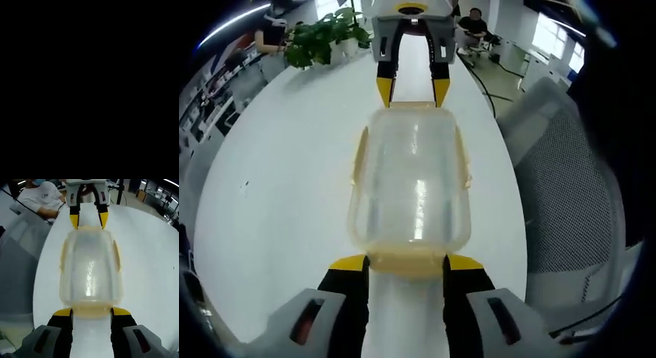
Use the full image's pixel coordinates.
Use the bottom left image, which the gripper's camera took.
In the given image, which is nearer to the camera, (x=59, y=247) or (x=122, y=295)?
(x=122, y=295)

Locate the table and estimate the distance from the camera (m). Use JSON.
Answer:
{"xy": [153, 264], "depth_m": 0.226}

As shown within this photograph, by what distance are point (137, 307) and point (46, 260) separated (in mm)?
335

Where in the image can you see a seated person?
[43, 197]

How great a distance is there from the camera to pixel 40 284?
217 millimetres

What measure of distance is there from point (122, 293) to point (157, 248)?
10.95 inches

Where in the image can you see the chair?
(11, 264)

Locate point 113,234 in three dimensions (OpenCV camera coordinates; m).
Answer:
(0.092, -0.134, 0.279)

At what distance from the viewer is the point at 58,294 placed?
205mm

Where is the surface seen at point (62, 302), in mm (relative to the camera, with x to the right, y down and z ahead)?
(-74, 94, 196)

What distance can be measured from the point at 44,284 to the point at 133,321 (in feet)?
0.80

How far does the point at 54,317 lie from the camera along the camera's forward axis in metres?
0.07

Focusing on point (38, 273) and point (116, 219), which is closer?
point (38, 273)

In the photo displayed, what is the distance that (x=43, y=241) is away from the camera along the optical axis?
298 millimetres

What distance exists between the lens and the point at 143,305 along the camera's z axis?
0.18m

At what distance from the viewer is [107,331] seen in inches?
6.28

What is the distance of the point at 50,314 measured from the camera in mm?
183

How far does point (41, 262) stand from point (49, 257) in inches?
1.50

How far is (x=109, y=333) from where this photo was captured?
0.513ft

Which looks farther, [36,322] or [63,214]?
[63,214]
